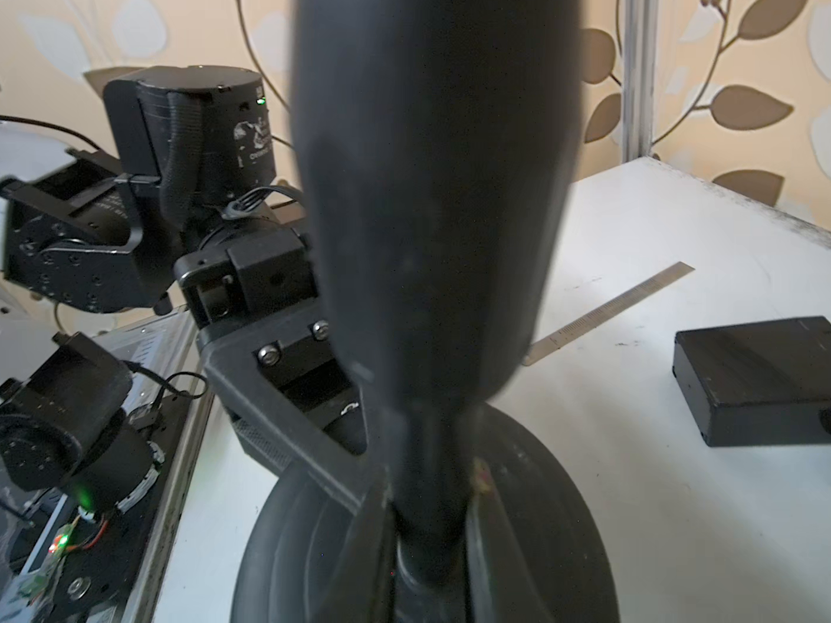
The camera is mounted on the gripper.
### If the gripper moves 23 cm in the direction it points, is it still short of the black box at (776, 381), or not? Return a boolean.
false

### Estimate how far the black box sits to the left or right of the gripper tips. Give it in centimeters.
right: 23.9 cm

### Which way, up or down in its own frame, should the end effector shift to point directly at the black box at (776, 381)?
down

